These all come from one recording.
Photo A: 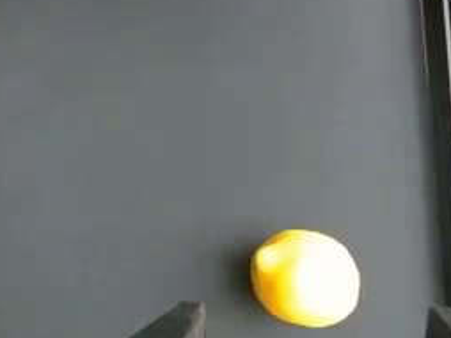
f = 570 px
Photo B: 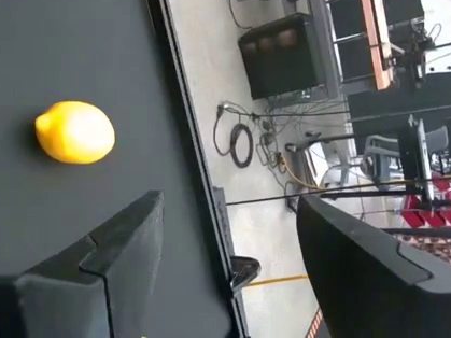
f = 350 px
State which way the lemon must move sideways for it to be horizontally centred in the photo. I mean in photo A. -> left
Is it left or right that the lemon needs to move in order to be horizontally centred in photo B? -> right
